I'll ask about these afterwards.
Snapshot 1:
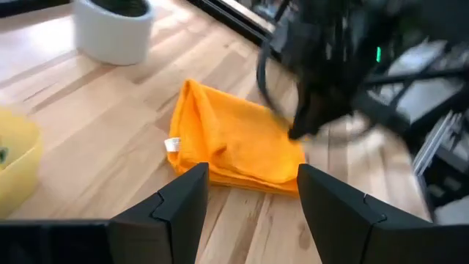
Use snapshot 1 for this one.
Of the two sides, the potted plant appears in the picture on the left.
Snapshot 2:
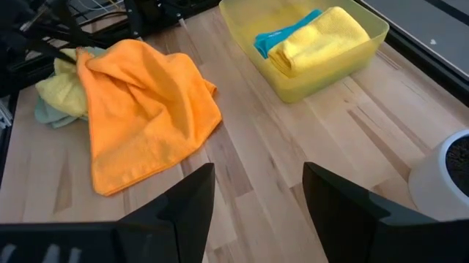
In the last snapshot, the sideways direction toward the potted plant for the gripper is right.
